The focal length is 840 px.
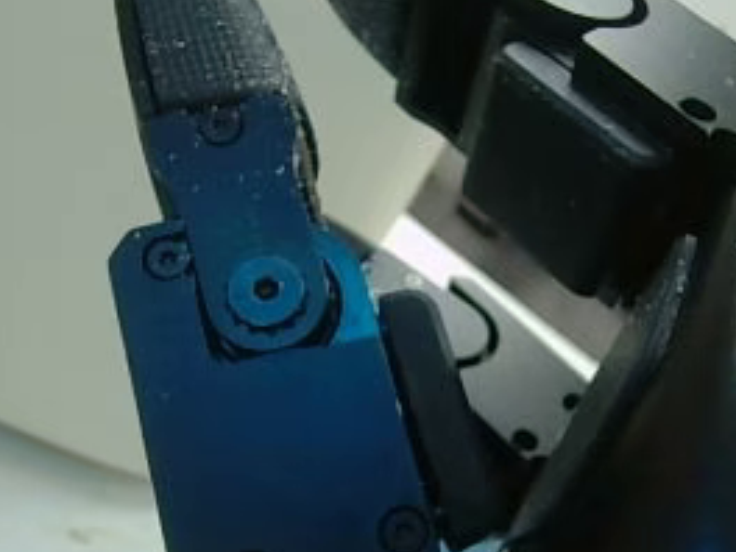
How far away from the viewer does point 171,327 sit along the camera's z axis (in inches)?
3.00

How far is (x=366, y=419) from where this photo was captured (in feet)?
0.238

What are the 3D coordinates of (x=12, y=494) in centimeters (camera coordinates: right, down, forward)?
(-8.9, 5.6, 21.9)

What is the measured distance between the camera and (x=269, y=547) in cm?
7.1

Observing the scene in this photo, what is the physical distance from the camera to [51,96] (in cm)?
22.0

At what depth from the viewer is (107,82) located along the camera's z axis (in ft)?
0.715

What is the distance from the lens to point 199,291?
0.077m

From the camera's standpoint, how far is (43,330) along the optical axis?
0.248m

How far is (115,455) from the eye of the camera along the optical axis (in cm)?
25.9

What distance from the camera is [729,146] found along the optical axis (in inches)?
3.29

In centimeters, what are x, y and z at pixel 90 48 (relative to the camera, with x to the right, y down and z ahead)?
(-6.4, -5.2, 21.5)

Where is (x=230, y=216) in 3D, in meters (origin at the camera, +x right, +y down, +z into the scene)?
(-0.012, -0.005, 0.078)
